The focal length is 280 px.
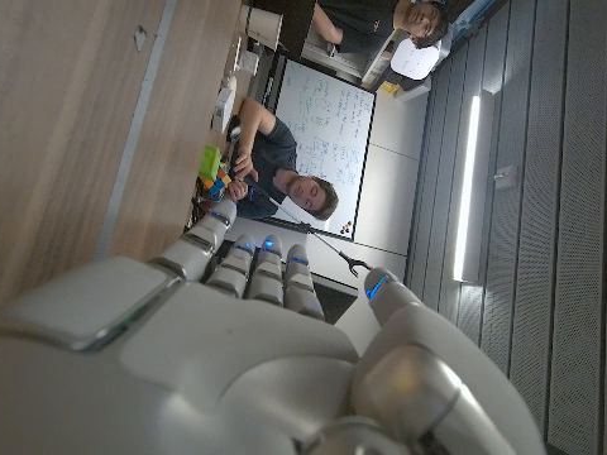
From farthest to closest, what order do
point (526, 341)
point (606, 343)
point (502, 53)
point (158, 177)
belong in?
point (502, 53), point (526, 341), point (606, 343), point (158, 177)

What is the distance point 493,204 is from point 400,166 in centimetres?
104.1

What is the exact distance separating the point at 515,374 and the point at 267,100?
7.467 ft

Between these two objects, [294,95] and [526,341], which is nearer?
[526,341]

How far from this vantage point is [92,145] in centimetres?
19.4

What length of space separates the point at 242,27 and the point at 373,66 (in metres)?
1.850

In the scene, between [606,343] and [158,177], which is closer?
[158,177]

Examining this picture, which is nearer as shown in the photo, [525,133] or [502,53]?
[525,133]

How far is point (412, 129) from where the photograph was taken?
2733 millimetres

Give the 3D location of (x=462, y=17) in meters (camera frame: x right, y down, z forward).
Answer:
(1.355, -1.653, 2.340)

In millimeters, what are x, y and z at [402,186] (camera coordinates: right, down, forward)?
(959, -363, 2639)

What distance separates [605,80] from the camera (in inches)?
49.72

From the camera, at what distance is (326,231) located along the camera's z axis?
214.0 cm

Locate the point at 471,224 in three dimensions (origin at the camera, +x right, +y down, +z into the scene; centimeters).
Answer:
(109.2, -1.8, 175.4)

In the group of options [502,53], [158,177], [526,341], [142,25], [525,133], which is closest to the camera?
[142,25]

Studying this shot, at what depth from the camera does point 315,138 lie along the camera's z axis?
2.194m

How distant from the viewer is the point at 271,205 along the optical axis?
5.018 ft

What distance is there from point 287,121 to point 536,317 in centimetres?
192.7

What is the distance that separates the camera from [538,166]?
58.99 inches

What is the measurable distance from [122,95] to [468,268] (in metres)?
1.960

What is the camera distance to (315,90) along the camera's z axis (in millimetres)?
2236

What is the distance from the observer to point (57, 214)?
173mm

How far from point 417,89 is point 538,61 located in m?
0.948
